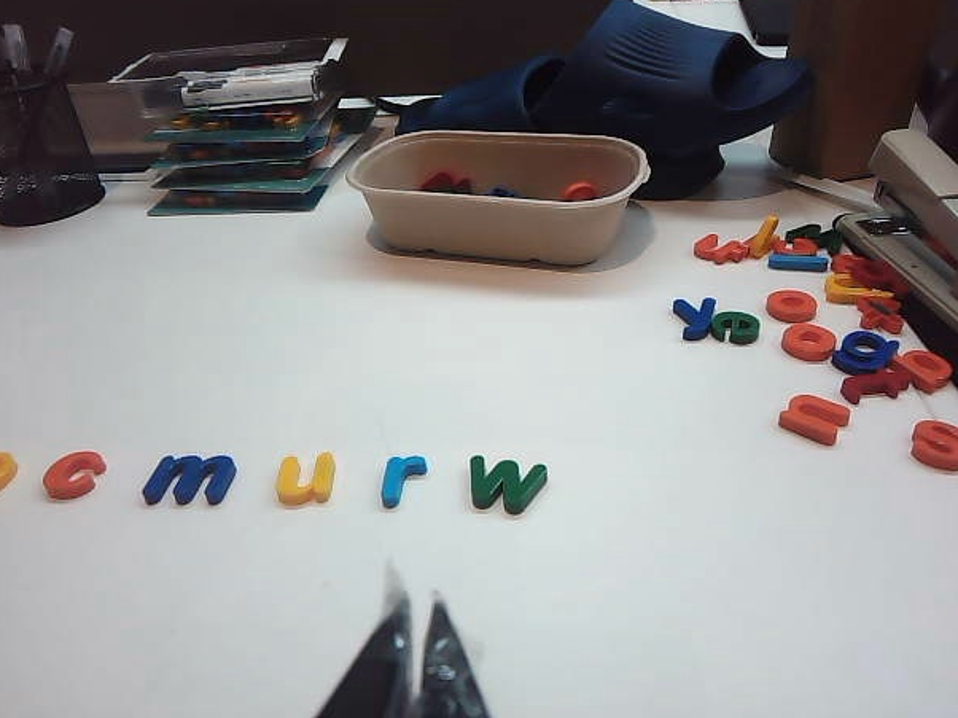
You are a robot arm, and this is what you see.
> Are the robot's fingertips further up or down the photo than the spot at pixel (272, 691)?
up
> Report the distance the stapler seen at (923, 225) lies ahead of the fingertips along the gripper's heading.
30.6 centimeters
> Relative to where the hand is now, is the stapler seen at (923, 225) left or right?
right
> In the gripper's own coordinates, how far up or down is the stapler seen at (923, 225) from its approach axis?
down 7.2 centimeters
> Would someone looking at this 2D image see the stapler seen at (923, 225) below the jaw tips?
no
